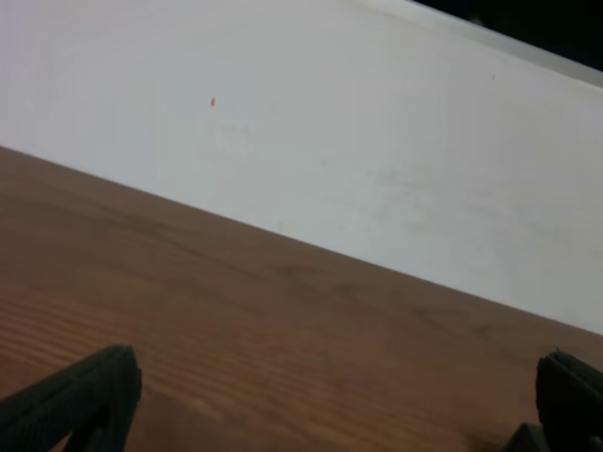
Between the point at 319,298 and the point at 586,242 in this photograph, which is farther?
the point at 586,242

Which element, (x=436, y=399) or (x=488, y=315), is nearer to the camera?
(x=436, y=399)

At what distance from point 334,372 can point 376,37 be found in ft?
1.380

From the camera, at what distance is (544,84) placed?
1.704ft

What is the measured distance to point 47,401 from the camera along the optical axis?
71mm

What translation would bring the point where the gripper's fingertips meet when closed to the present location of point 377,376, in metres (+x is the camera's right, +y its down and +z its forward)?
(0.073, 0.127, 0.335)

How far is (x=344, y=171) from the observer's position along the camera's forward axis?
1.988 ft

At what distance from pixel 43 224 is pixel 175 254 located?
0.153 m

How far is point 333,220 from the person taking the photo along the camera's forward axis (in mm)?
639

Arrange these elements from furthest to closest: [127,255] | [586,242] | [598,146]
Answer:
1. [586,242]
2. [598,146]
3. [127,255]

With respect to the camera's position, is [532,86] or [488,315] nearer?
[532,86]

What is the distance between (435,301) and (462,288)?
8.3 cm

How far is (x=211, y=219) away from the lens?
64.5 centimetres

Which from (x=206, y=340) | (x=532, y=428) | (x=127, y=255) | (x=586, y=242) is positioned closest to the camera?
(x=532, y=428)

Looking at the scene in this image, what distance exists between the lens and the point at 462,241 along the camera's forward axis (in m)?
0.622

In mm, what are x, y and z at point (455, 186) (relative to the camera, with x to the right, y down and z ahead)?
(230, -59, 590)

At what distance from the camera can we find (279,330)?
1.489ft

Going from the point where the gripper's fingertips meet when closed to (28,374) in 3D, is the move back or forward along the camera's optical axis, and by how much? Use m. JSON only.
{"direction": "forward", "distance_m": 0.239}

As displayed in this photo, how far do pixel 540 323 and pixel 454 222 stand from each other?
0.229 meters

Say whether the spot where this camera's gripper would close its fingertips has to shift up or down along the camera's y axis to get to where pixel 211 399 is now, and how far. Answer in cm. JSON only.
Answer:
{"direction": "down", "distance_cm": 11.4}

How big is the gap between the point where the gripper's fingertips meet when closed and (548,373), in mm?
48

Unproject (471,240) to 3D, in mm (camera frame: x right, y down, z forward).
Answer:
(268, 23, 619)

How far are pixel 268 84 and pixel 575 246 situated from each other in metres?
0.529

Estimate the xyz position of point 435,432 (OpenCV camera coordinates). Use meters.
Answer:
(0.129, 0.199, 0.379)

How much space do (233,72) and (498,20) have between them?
1.271ft

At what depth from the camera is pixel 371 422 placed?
37.1cm

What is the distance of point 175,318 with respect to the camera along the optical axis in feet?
1.407
